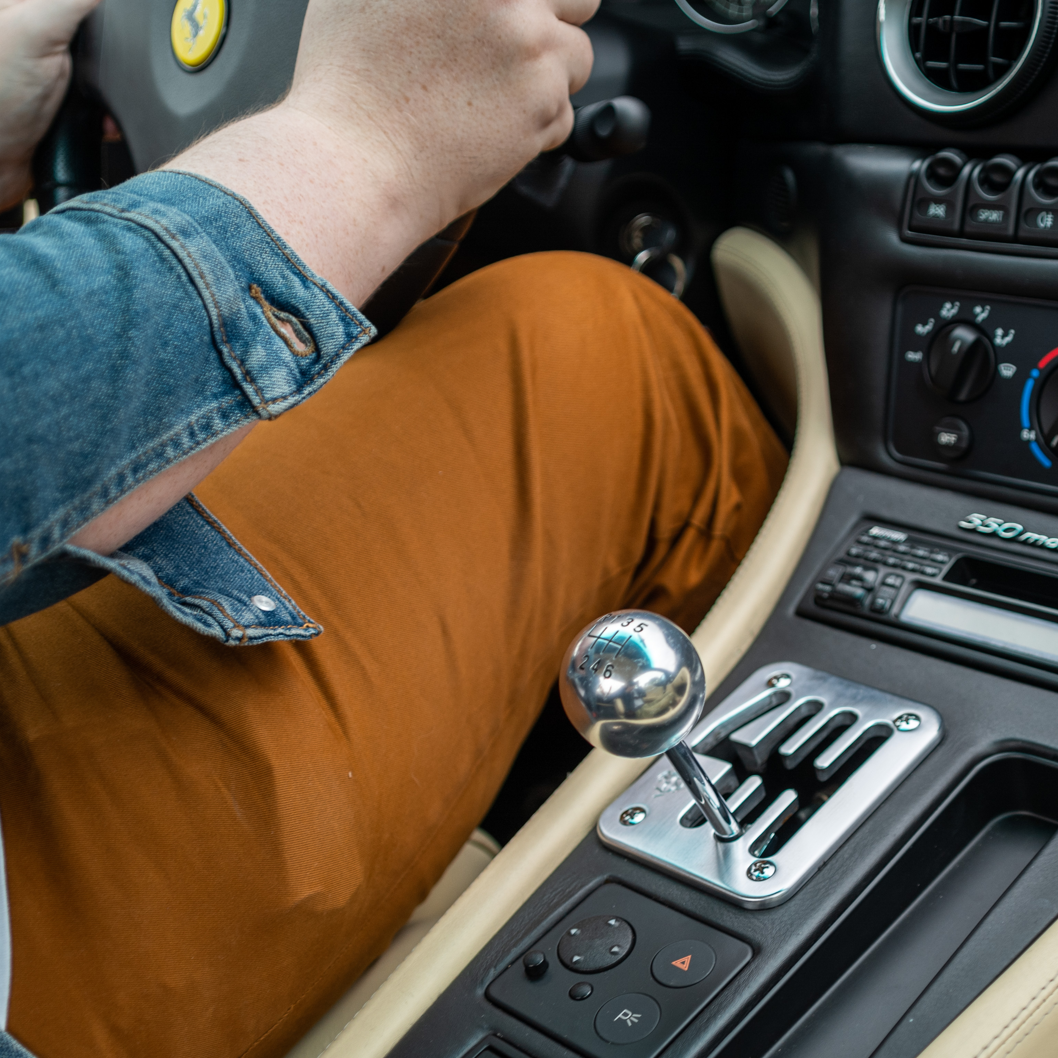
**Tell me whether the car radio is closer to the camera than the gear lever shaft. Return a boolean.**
false

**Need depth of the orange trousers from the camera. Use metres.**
0.608 m

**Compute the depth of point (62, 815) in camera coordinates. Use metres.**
0.542 m

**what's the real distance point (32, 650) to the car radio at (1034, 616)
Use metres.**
0.434 m

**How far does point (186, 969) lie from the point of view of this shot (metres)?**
0.554 m

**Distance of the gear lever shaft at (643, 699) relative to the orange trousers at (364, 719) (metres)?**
0.130 m

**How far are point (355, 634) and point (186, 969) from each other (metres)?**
0.149 m

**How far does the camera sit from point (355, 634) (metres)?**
0.622 m

